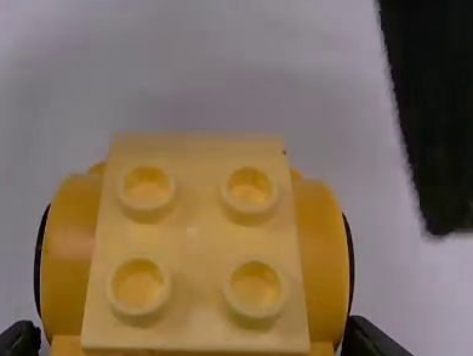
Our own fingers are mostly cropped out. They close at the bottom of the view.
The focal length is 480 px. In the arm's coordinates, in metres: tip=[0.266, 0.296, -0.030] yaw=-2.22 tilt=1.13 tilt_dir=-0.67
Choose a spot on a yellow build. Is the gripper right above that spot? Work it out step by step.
Yellow build: pixel (194, 241)
Going straight down, the gripper lands at: (191, 346)
Gap right in the picture ≈ 0.000 m
Gap up in the picture ≈ 0.009 m
Picture right, in the arm's axes = (cos(yaw), sin(yaw)) = (cos(-2.22), sin(-2.22)) = (-0.605, -0.797)
Picture up, in the arm's axes = (-sin(yaw), cos(yaw)) = (0.797, -0.605)
Move = gap right × picture right + gap up × picture up = 0.000 × (-0.605, -0.797) + 0.009 × (0.797, -0.605) = (0.007, -0.005) m
Goal = tip + move = (0.266, 0.296) + (0.007, -0.005) = (0.273, 0.291) m
Length of the move = √(0.007² + (-0.005)²) = 0.009 m
Lined up (within 0.02 m)? 0.009 < 0.02, so yes
